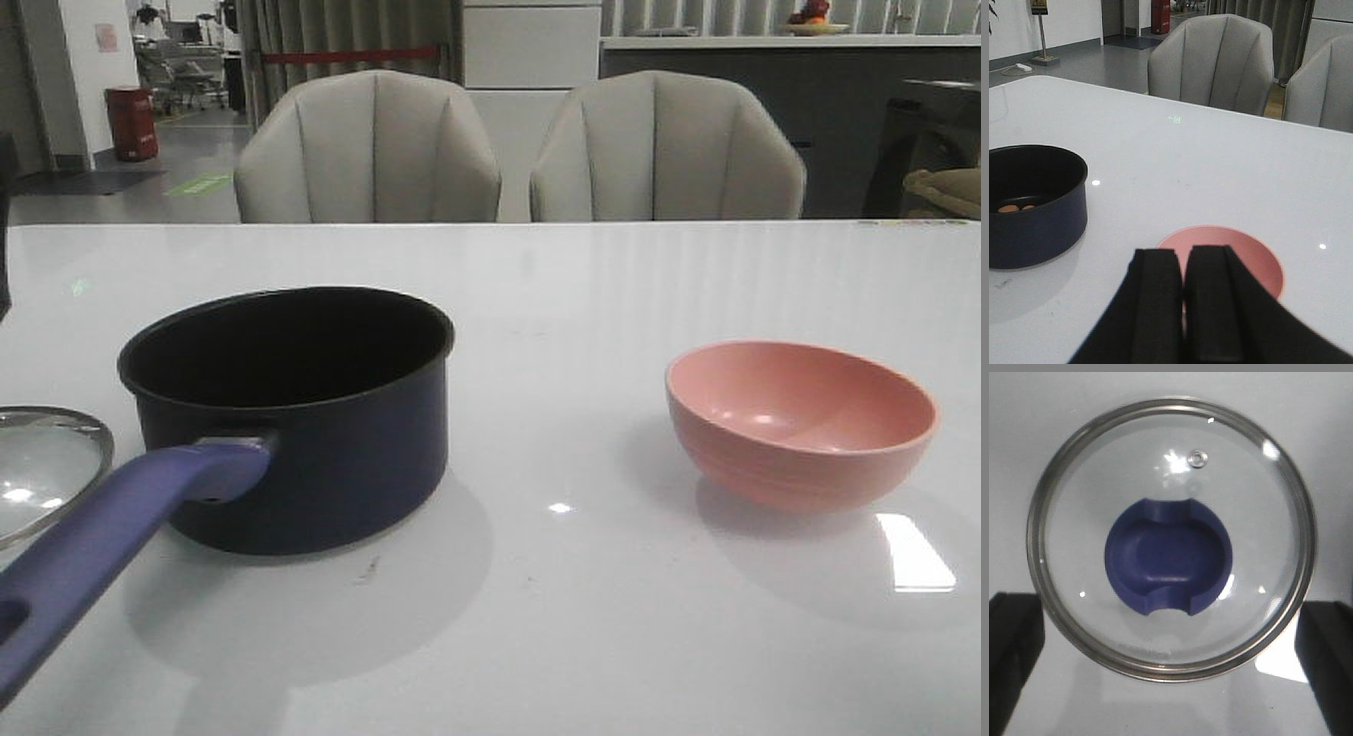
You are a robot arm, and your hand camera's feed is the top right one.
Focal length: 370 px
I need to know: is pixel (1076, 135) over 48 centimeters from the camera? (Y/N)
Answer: Y
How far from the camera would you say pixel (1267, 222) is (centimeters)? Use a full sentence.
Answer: The z-distance from the camera to pixel (1267, 222) is 54.5 centimeters.
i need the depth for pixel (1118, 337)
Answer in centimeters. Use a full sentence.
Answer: From the viewpoint of this photo, pixel (1118, 337) is 7.3 centimeters away.
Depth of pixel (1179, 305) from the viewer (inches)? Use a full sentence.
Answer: The depth of pixel (1179, 305) is 3.4 inches.
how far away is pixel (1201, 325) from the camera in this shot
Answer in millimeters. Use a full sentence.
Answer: Seen from the camera, pixel (1201, 325) lies at a depth of 80 millimeters.
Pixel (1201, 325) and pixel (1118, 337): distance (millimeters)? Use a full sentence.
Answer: Pixel (1201, 325) and pixel (1118, 337) are 18 millimeters apart.
